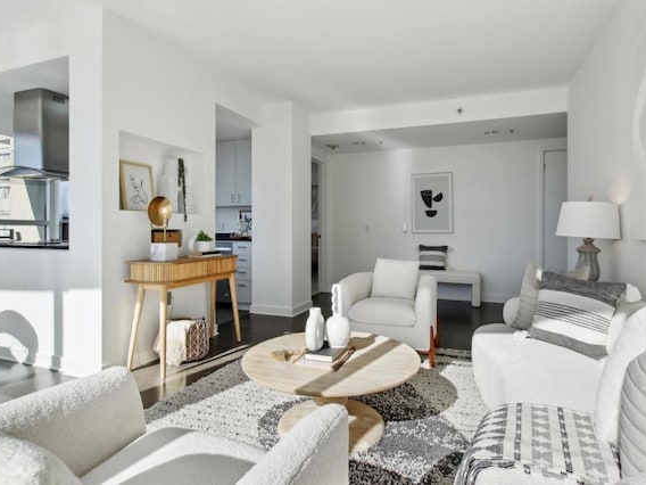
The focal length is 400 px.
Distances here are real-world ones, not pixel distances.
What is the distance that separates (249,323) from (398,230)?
313cm

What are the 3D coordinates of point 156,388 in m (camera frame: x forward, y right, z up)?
(2.77, -1.14, -1.00)

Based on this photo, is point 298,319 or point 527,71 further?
point 298,319

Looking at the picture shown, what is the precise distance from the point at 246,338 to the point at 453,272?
3.33 m

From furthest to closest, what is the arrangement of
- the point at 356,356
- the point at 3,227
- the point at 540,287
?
the point at 3,227 → the point at 540,287 → the point at 356,356

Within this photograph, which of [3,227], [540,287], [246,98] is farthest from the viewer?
[3,227]

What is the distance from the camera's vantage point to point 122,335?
10.2 feet

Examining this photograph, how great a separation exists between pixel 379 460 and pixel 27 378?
2.63 metres

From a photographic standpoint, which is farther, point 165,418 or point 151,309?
point 151,309

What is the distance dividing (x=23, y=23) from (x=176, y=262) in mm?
2186

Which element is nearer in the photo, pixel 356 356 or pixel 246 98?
pixel 356 356

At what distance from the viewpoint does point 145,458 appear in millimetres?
1165

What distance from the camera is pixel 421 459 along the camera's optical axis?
72.5 inches

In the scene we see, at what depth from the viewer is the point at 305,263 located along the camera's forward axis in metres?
5.40

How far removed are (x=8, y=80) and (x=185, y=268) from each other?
242 centimetres

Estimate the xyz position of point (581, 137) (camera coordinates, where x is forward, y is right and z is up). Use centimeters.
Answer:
(383, 248, 101)

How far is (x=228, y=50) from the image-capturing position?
3628mm

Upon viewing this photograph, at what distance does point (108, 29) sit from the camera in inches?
116

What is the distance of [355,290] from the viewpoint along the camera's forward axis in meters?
3.67

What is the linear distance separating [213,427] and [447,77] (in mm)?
3901

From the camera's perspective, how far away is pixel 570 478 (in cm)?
111

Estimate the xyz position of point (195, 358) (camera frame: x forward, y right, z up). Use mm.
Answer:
(3335, -1050, -948)

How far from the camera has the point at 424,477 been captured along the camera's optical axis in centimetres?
171
